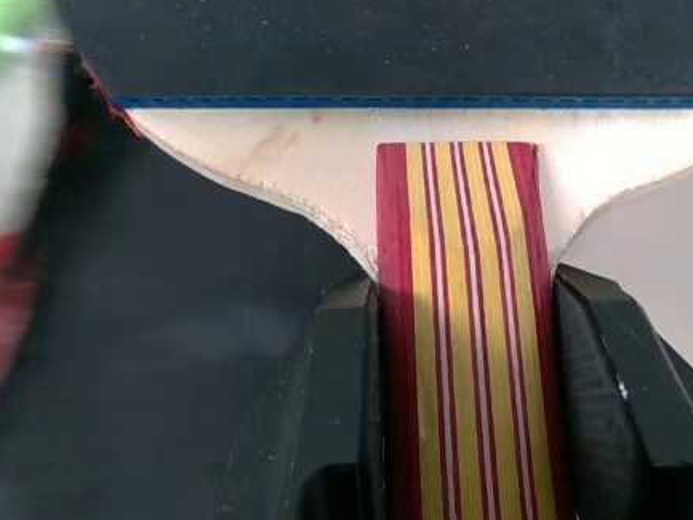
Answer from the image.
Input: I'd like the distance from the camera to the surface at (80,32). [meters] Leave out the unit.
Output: 0.109
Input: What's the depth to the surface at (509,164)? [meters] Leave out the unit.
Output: 0.096
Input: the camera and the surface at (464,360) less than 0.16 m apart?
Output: Yes.
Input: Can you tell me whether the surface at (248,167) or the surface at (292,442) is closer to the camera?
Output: surface at (292,442)
